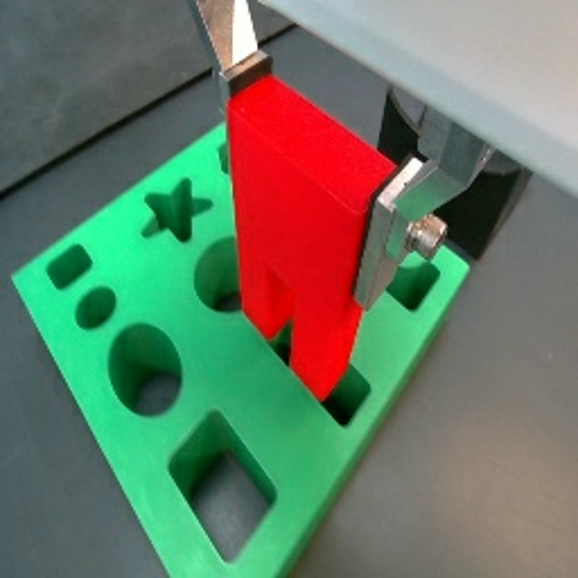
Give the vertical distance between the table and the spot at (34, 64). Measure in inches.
2.4
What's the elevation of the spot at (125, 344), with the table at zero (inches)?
1.5
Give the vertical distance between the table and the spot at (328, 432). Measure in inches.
1.8
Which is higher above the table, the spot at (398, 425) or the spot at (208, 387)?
spot at (208, 387)
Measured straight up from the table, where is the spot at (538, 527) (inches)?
0.0
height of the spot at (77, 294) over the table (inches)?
1.9
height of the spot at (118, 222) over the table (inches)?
1.9
